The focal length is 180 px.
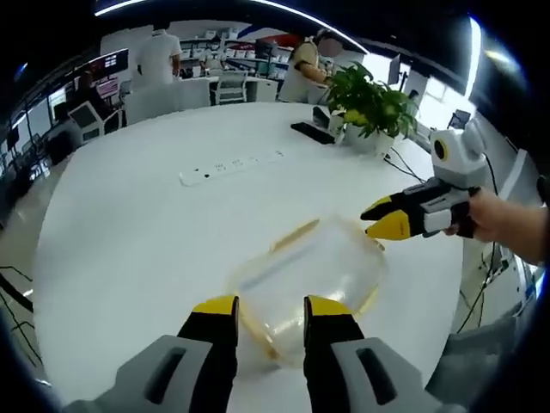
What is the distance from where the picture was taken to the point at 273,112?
78.4cm

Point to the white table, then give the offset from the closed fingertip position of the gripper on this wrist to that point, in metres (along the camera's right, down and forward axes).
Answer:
(129,232), offset (-0.237, -0.017, 0.110)

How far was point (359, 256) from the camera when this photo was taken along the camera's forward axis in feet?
0.894

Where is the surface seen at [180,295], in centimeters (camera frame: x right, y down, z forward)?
(-11.5, 10.4, 19.1)

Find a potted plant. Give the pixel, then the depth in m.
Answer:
(369, 107), 0.469 m

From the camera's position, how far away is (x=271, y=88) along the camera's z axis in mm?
2684

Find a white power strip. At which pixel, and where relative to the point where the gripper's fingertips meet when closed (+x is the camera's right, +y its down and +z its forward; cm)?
(233, 165), offset (-8.7, -15.8, 27.5)

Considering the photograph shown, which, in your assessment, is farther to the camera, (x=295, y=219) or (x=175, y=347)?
(x=295, y=219)

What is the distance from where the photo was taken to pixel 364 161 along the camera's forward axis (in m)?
0.547

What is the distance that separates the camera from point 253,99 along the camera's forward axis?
8.948ft

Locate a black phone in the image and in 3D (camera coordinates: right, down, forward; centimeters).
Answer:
(311,132), at (14.5, -29.9, 61.8)

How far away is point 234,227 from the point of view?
0.279 meters

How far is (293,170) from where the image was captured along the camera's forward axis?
41.9 cm

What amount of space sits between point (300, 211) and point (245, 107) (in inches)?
29.02

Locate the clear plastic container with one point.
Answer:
(309, 280)

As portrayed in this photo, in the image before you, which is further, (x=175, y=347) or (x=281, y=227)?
(x=281, y=227)

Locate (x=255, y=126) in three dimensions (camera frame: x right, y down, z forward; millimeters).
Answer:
(-60, -306, 597)

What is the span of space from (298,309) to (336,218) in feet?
0.608

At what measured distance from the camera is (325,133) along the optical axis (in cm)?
61.8

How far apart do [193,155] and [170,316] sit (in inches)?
14.66

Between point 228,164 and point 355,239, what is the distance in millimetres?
311

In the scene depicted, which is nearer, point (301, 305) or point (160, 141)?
point (301, 305)
